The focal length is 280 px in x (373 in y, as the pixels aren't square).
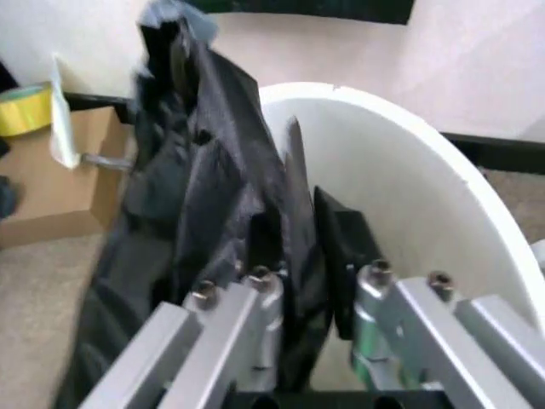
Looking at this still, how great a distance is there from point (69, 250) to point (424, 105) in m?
0.631

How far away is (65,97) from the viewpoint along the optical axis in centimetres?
57.7

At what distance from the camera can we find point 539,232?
434 millimetres

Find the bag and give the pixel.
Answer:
(214, 179)

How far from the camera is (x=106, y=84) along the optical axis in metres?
0.547

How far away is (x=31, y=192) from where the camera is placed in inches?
18.80

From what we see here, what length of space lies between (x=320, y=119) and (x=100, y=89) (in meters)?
0.517

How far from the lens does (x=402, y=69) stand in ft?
1.341

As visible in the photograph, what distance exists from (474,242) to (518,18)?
0.292 metres

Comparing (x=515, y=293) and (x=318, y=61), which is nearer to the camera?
(x=515, y=293)

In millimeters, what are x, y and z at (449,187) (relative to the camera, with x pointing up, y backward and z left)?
(11, -201, -132)

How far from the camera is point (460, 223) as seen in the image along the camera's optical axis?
7.86 inches

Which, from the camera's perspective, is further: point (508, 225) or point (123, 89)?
point (123, 89)

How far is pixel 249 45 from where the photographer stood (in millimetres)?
433

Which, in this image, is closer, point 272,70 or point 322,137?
point 322,137

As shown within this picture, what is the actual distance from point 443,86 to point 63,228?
25.41 inches

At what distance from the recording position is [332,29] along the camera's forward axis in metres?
0.395

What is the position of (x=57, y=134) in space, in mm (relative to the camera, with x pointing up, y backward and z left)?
(96, -484, 376)
